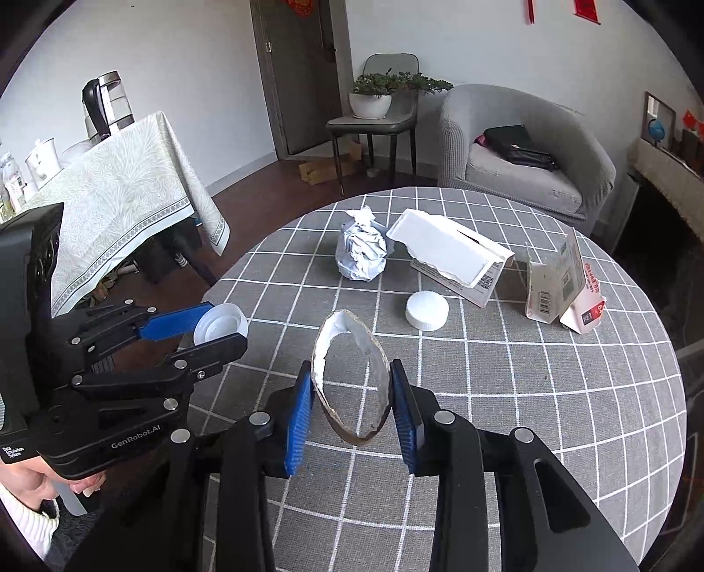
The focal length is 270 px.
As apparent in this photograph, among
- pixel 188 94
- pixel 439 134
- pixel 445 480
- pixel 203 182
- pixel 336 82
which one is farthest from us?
pixel 336 82

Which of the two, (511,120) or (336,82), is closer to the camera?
(511,120)

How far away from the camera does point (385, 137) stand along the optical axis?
1534 millimetres

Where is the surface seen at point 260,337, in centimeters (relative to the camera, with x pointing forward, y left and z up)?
(19.1, 6.7, -3.0)

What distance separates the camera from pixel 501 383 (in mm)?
148

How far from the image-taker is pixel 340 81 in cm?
213.4

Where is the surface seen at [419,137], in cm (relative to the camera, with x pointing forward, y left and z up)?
(139.5, -41.4, 96.6)

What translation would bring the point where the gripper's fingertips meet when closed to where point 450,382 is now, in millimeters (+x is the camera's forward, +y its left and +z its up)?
(25, -61, -17)

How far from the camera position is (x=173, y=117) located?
1.22m

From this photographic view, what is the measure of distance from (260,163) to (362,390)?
2380 mm

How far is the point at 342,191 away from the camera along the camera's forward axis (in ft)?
4.80

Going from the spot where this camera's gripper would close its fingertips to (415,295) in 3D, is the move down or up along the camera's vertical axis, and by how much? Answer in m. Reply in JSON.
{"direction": "up", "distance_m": 0.037}

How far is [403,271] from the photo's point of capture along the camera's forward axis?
8.92 inches

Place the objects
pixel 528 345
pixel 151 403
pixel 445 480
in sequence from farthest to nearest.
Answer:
1. pixel 528 345
2. pixel 151 403
3. pixel 445 480

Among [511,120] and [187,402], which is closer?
[187,402]

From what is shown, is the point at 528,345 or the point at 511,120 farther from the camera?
the point at 511,120

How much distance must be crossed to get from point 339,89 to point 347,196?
5.801ft

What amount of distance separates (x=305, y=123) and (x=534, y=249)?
2.56 metres

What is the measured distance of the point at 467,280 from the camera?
0.15 m

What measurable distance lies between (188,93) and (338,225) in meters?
1.96

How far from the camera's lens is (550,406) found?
12.9 cm

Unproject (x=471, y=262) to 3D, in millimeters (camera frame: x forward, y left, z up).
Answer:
(157, -75, 21)

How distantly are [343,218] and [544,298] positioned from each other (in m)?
0.22

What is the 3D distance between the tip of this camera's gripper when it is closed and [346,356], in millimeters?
47

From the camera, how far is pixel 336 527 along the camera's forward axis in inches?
3.99

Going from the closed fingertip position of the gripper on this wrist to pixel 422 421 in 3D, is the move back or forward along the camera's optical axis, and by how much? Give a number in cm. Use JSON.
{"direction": "back", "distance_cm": 5.5}

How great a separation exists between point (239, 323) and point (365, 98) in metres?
1.36
